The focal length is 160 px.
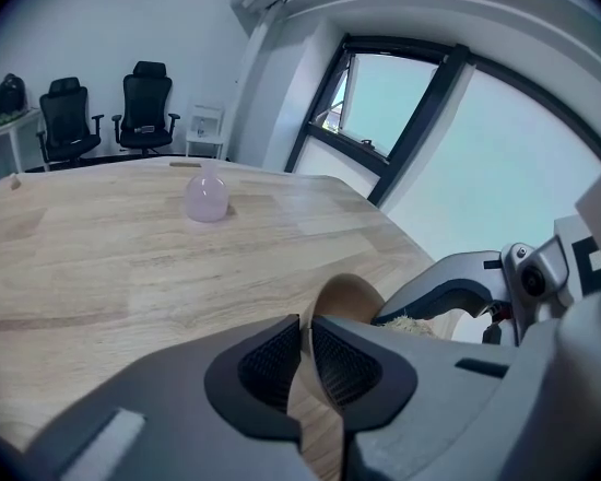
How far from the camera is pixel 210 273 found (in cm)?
20.0

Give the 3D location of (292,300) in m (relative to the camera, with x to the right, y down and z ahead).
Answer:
(-0.011, 0.081, 0.217)

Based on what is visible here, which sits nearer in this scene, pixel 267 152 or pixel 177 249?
pixel 177 249

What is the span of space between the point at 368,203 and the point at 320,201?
31.7 centimetres

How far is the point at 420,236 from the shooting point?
83.8 cm

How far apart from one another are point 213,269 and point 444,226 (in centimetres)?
104.8

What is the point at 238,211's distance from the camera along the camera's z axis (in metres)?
0.315

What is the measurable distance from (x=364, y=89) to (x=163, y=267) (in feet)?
5.447

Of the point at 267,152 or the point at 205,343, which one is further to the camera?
the point at 267,152

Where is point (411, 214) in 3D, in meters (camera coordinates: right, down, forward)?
(0.659, -0.152, 0.860)

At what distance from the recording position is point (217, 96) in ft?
4.720

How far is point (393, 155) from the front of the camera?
0.787 m

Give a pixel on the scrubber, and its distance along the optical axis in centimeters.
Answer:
[408,324], 9.7 centimeters

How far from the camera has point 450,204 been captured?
0.682m

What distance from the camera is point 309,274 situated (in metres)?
0.263

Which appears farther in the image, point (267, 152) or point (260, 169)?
point (267, 152)

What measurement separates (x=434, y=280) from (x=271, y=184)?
0.452 m

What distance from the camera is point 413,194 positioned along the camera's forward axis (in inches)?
32.55
